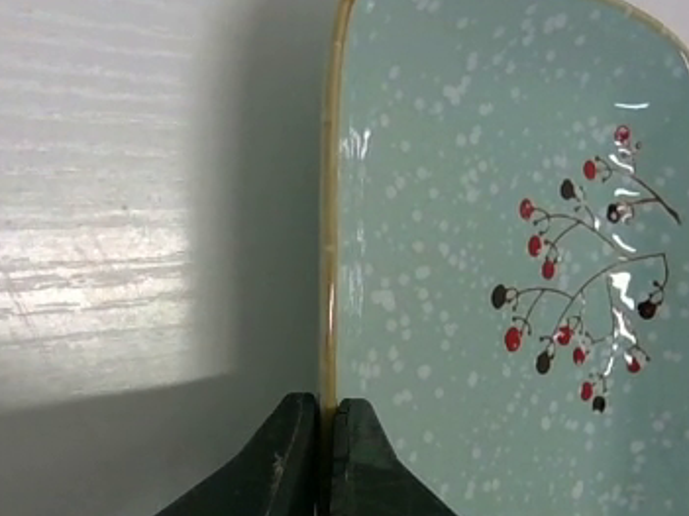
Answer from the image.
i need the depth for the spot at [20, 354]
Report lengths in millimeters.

The spot at [20, 354] sits about 124 millimetres away.

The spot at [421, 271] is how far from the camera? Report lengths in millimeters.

162 millimetres or so.

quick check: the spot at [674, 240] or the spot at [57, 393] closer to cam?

The spot at [57, 393] is closest.

